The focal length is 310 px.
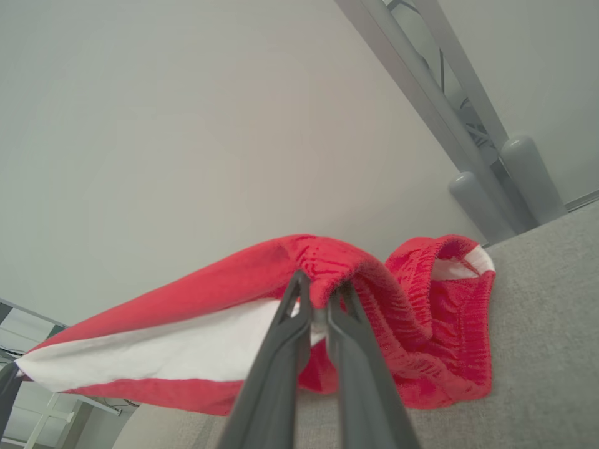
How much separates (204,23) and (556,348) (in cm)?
40.7

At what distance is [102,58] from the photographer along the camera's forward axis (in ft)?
1.259

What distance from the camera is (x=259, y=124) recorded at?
40.7cm

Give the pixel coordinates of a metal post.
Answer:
[420,93]

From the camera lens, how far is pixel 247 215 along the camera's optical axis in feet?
1.675

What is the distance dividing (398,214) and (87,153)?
1.537 ft

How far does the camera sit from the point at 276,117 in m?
0.398

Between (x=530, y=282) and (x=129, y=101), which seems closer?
(x=530, y=282)

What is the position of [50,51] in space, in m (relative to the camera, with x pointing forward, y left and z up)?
(0.385, 0.294, 0.204)

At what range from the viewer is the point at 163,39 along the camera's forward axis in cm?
36.2

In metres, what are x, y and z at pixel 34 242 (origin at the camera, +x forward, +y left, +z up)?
(0.603, 0.504, -0.034)

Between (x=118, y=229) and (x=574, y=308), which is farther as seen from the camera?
(x=118, y=229)

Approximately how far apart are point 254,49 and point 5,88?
34.3cm

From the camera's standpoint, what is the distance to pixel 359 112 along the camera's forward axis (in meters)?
0.377

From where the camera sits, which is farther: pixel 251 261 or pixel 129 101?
pixel 129 101

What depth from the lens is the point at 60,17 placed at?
1.177 ft

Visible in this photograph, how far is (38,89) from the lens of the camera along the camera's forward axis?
418 millimetres

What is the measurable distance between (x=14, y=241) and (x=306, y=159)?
1.934 ft
